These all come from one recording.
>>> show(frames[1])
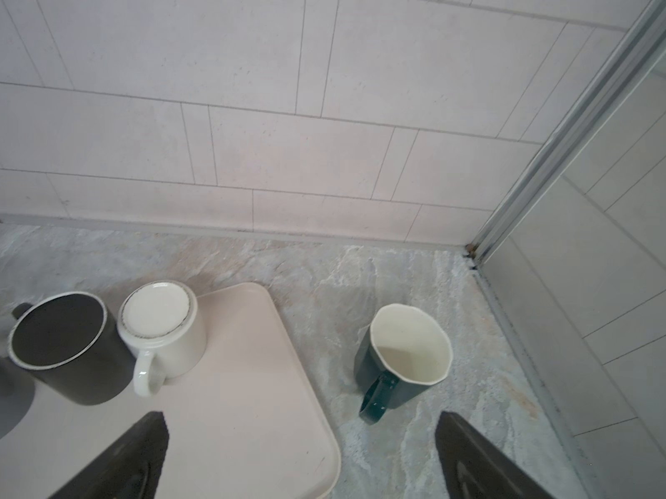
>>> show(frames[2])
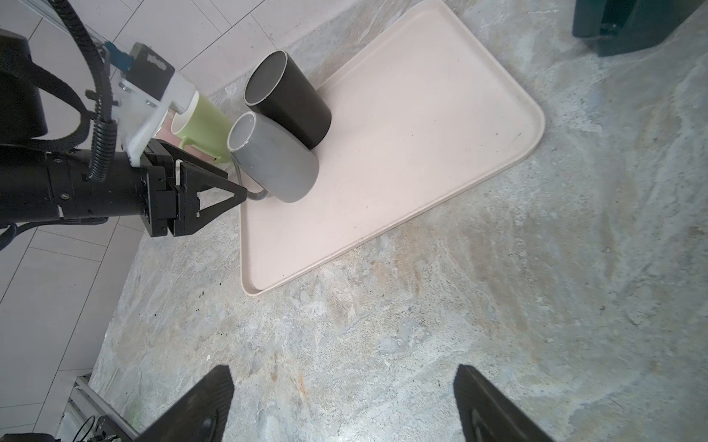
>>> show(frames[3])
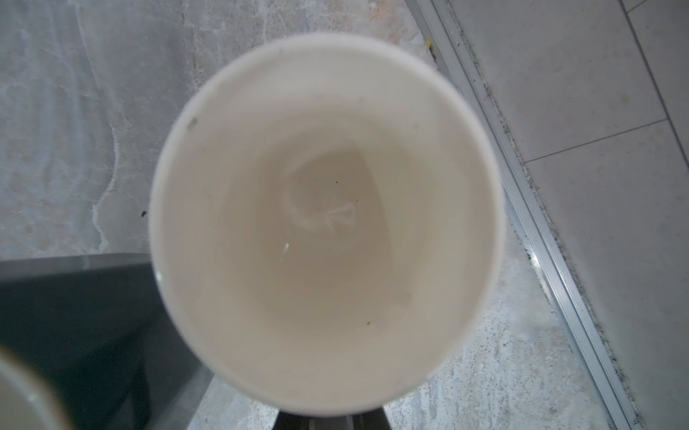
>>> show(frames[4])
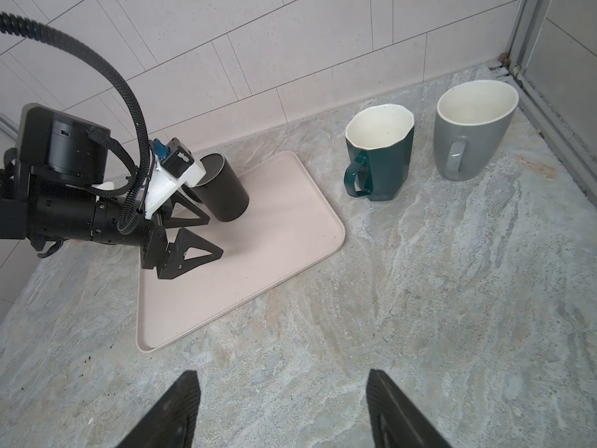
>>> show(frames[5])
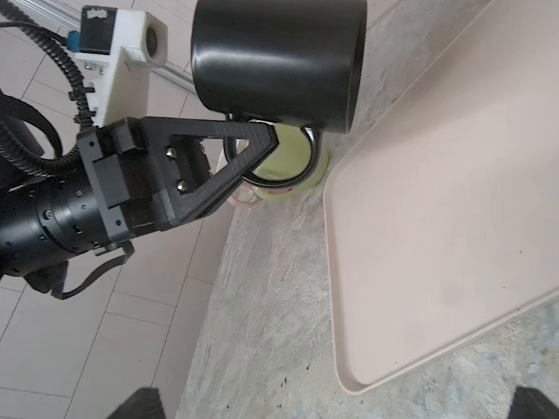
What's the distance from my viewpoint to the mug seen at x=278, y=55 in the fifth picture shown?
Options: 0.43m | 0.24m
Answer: 0.24m
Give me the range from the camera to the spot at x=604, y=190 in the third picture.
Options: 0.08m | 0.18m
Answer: 0.18m
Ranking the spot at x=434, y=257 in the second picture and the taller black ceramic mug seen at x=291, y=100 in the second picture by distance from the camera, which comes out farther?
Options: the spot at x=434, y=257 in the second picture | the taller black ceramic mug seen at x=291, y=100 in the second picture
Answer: the taller black ceramic mug seen at x=291, y=100 in the second picture
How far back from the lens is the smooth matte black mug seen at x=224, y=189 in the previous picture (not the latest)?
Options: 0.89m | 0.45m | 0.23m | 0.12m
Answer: 0.45m
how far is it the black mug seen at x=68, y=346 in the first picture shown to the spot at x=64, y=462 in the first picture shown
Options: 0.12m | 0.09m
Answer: 0.12m
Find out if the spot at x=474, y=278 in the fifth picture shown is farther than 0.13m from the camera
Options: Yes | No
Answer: Yes
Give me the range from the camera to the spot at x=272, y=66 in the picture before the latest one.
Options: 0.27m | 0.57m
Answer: 0.57m
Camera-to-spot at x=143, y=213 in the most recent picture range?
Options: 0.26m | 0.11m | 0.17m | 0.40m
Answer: 0.26m
